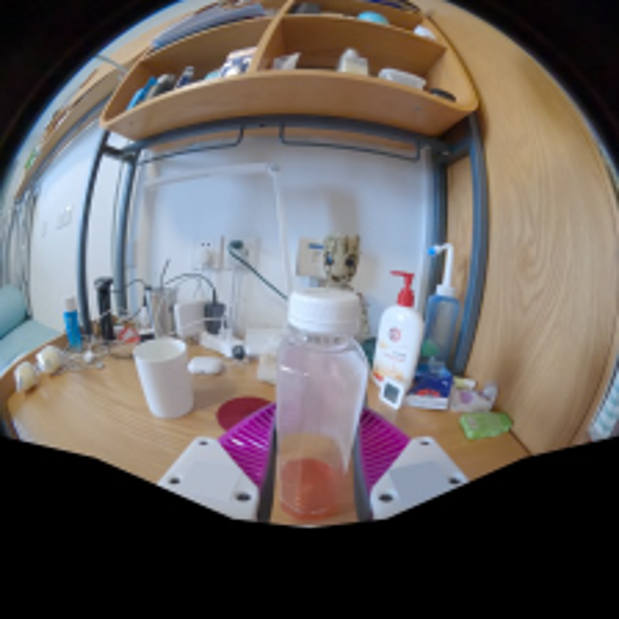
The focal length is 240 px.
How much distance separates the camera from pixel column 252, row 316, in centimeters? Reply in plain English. Along the camera's viewing axis, pixel column 252, row 316 is 58.2 centimeters out.
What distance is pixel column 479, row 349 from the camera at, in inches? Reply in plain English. From the lens, pixel column 479, row 349 is about 14.0 inches away.
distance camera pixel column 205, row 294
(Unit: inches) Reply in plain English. The camera is separated from pixel column 205, row 294 by 22.1 inches.
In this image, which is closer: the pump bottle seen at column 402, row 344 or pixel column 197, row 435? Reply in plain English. Looking at the pump bottle seen at column 402, row 344 and pixel column 197, row 435, what sits nearer the lens is pixel column 197, row 435.
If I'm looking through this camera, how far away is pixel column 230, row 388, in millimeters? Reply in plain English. Seen from the camera, pixel column 230, row 388 lies at a depth of 348 millimeters.
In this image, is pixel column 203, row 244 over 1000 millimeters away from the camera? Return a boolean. false
